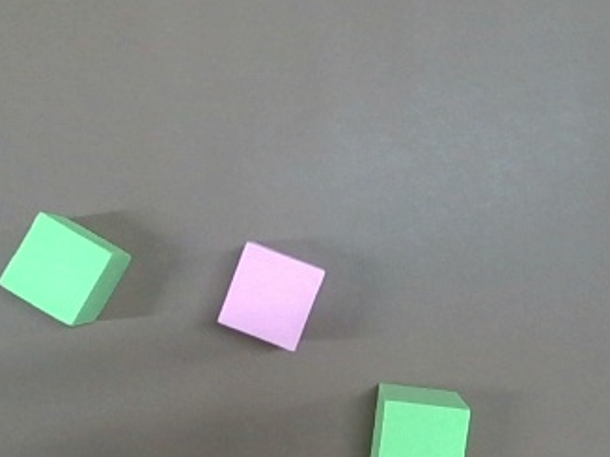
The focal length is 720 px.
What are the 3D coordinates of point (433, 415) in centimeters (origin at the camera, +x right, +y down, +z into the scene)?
(9.0, 13.0, 49.6)

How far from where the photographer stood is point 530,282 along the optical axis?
556 mm

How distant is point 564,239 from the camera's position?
0.556m

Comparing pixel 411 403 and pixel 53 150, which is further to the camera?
pixel 53 150

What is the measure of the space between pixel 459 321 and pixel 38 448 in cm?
34.6

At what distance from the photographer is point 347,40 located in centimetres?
56.4

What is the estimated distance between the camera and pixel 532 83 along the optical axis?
1.834 ft

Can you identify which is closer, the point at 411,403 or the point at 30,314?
the point at 411,403

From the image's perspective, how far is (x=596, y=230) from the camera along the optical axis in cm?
55.5

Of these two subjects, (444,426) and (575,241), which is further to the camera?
(575,241)

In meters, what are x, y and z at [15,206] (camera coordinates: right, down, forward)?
(-0.226, -0.017, 0.568)

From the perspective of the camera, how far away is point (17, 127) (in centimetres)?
56.9

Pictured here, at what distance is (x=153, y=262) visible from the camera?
564 mm

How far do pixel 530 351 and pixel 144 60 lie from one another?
376mm

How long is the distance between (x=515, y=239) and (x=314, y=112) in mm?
184

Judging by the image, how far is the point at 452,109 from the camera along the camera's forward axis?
0.561 metres

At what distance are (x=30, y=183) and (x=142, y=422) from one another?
207 mm

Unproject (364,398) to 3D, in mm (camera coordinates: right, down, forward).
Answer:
(47, 133, 558)

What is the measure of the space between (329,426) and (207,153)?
0.762ft

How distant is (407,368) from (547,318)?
0.378ft

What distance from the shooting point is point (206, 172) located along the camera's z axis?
56.5 cm
